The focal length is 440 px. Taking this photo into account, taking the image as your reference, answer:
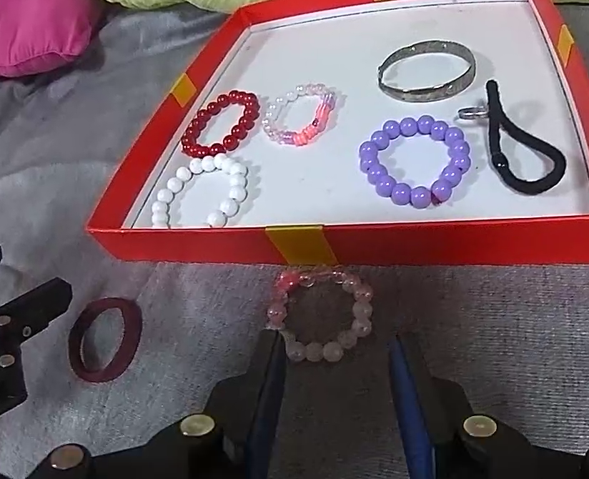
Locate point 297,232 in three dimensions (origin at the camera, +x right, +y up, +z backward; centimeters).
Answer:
(0.1, 0.3, -17.7)

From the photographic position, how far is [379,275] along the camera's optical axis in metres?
0.18

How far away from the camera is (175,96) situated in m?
0.30

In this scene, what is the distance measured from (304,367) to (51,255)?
215mm

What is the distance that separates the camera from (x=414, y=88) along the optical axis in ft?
0.81

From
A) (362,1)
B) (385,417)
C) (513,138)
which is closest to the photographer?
(385,417)

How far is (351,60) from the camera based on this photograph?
29.2 centimetres

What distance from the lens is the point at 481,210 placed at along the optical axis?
0.583 feet

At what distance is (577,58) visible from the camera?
0.18 m

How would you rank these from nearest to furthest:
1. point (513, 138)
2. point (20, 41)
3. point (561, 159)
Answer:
1. point (561, 159)
2. point (513, 138)
3. point (20, 41)

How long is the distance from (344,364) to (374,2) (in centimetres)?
30.8

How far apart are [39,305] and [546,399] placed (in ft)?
0.70

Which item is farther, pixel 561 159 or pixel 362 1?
pixel 362 1

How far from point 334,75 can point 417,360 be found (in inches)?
9.21

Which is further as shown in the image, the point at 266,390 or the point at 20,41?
the point at 20,41

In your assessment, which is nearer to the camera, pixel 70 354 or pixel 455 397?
pixel 455 397

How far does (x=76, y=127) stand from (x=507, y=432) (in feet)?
1.53

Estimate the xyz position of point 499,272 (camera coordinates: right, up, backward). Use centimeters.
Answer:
(8.1, -1.4, -16.1)

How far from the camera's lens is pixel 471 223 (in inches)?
5.80

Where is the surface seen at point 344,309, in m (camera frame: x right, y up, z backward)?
(0.020, -0.029, -0.177)

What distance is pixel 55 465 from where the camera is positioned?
0.218ft

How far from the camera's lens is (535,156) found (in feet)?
0.61

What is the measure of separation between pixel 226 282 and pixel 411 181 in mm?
101
